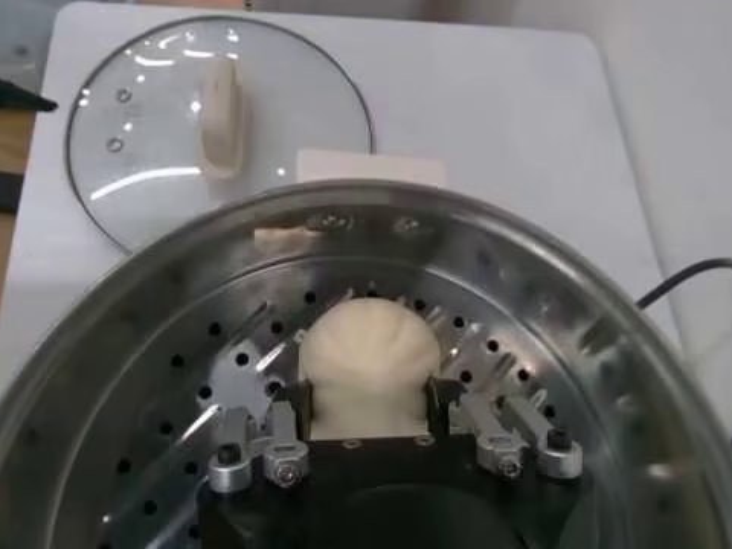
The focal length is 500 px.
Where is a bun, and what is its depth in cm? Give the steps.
Pixel: (371, 354)
Edges: (299, 371), (439, 364)
Apparent size = √((439 − 299)² + (371 − 364)²) = 140 px
Real size ≈ 6.7 cm
Depth = focal length × real size ÷ apparent size = 500 × 6.7 ÷ 140 = 23.9 cm
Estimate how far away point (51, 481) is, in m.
0.207
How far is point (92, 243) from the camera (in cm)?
43.5
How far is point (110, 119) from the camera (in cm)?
47.0
